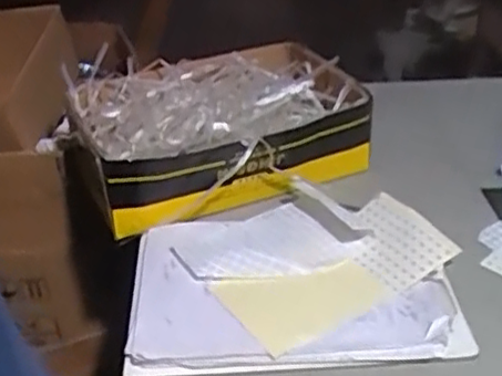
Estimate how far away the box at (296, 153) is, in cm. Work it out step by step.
Endpoints: (83, 172), (369, 92)
Actual size ≈ 39.4 cm
Size in the image = √((369 − 83)² + (172 − 92)²) = 297 px
Focal length ≈ 710 px
Distance from the camera = focal length × actual size / size in the image = 710 × 39.4 / 297 = 94.2 cm
